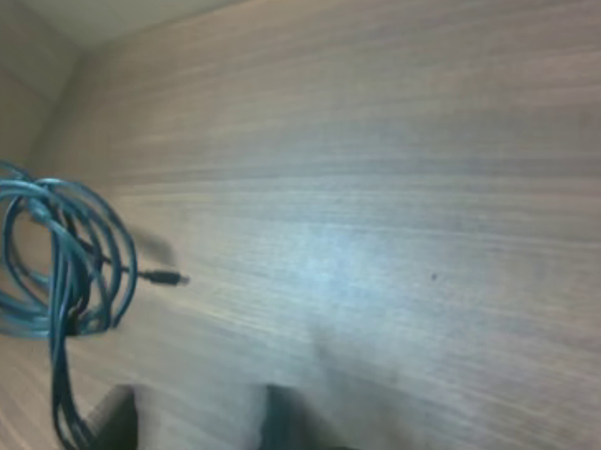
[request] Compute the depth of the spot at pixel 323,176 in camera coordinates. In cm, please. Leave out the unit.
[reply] 46.6
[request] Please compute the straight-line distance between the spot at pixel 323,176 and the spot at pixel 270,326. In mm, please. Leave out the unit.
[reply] 134
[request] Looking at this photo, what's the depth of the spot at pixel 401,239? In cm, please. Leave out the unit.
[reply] 40.0
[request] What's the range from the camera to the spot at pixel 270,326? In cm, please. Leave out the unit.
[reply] 43.0
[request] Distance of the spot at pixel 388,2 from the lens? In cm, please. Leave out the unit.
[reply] 50.8
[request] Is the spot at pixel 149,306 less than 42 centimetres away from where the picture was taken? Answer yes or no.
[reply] No
